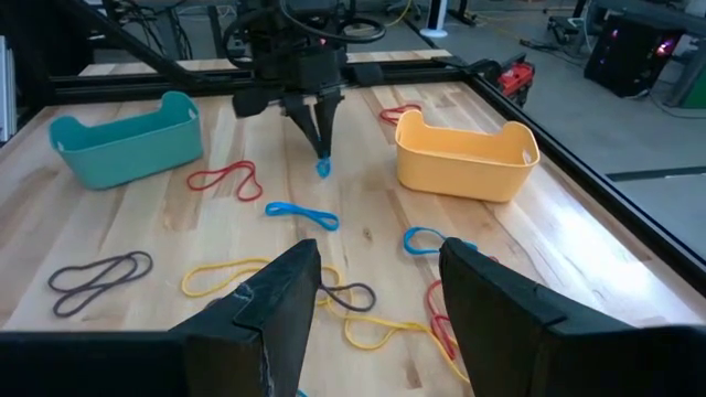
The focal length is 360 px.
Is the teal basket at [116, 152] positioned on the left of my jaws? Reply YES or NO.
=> YES
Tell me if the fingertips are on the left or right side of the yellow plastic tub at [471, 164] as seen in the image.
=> left
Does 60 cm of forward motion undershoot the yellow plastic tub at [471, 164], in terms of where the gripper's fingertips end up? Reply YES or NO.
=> NO
